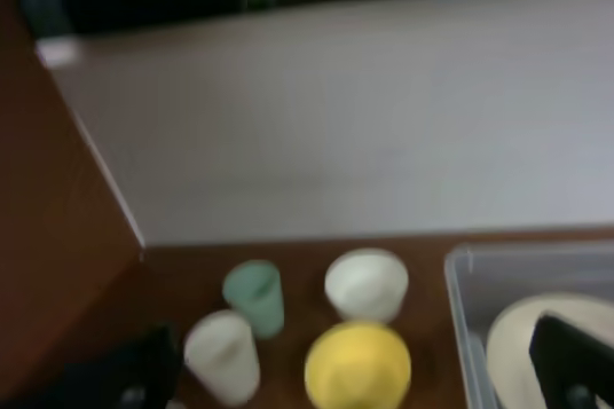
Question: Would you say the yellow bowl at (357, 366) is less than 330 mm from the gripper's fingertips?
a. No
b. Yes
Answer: a

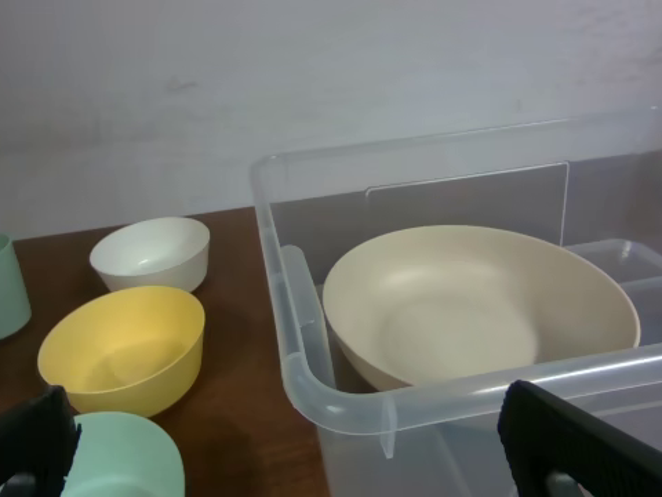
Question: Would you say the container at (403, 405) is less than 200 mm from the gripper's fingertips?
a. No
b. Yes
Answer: b

